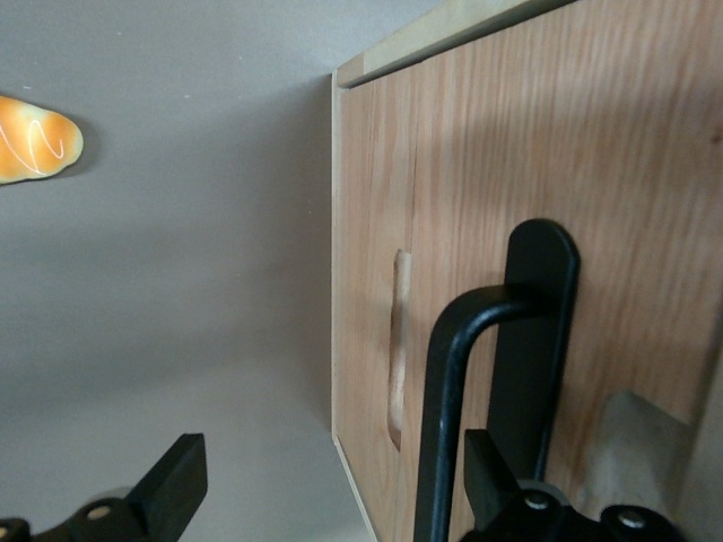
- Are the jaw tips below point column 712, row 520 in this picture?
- No.
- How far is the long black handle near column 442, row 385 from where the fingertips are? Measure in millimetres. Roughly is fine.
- It measures 55 mm.
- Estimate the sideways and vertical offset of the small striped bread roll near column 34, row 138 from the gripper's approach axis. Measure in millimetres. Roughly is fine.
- Shift 193 mm to the left and 119 mm up.
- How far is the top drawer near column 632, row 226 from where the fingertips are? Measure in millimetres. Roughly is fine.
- It measures 116 mm.
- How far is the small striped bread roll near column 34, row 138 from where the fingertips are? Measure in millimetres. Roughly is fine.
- It measures 262 mm.
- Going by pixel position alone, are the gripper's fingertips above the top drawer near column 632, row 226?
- No.
